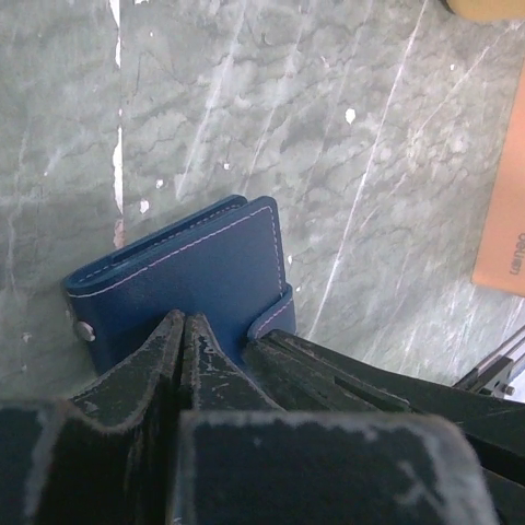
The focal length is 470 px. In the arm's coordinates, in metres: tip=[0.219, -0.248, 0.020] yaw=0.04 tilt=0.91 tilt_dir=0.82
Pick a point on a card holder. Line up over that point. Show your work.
Card holder: pixel (203, 267)
Where the gripper would land: (153, 305)
Offset right in the image ≈ 0.010 m
Offset up in the image ≈ 0.015 m
Image right, in the arm's axes = (cos(yaw), sin(yaw)) = (cos(0.04), sin(0.04)) = (0.999, 0.040)
Image up, in the arm's axes = (-sin(yaw), cos(yaw)) = (-0.040, 0.999)
Move = offset right × image right + offset up × image up = 0.010 × (0.999, 0.040) + 0.015 × (-0.040, 0.999) = (0.009, 0.015) m
Goal = tip + move = (0.219, -0.248) + (0.009, 0.015) = (0.228, -0.233) m
Length of the move = √(0.009² + 0.015²) = 0.017 m
Already lined up (within 0.02 m)? 0.017 < 0.02, so yes
